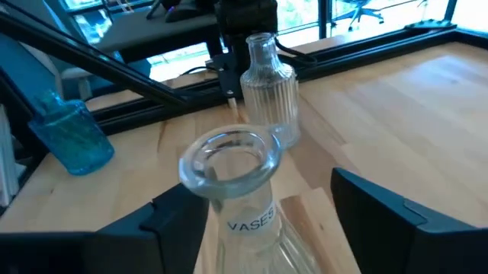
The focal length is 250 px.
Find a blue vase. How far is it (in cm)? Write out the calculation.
Location: (63, 125)
Opposite edges: (50, 150), (90, 115)
Size in pixels = sqrt((90 - 50)^2 + (150 - 115)^2) = 53 px
Physical size: about 6.2 cm
Depth = focal length * physical size / size in pixels = 250 * 6.2 / 53 = 29.2 cm
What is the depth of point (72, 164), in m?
0.32
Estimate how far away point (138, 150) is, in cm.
35.3
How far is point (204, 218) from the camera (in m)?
0.09
